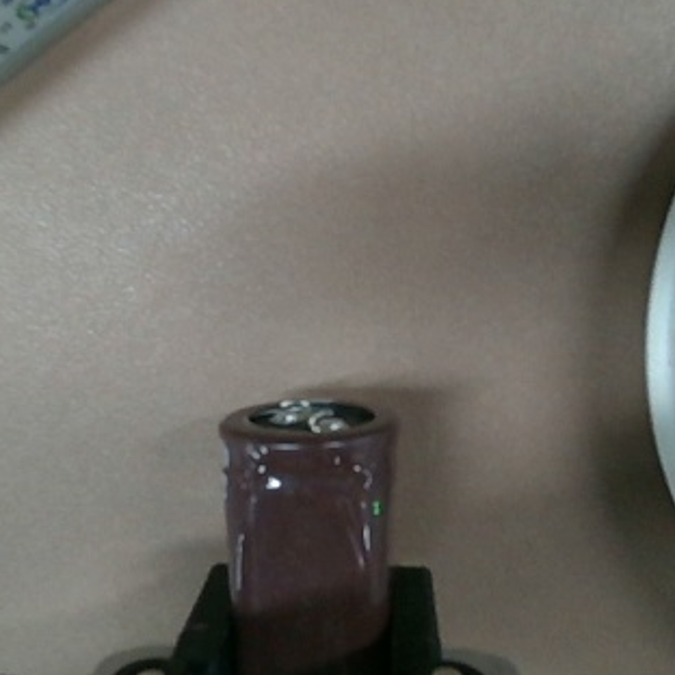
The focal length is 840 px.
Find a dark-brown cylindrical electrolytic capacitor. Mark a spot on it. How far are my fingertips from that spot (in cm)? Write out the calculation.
Where the fingertips would meet: at (317, 644), depth ~ 16.4 cm
Dark-brown cylindrical electrolytic capacitor: at (308, 470), depth ~ 12.8 cm
Ahead = object depth - fingertip depth = 12.8 - 16.4 = -3.6 cm
Right of the fingertips ~ 0.1 cm
Down from the fingertips ~ -4.0 cm
Straight-line distance = sqrt(ahead**2 + right**2 + down**2) = sqrt((-3.6)**2 + 0.1**2 + (-4.0)**2) = 5.4 cm
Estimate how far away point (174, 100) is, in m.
0.160
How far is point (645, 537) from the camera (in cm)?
16.6
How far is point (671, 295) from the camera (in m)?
0.148
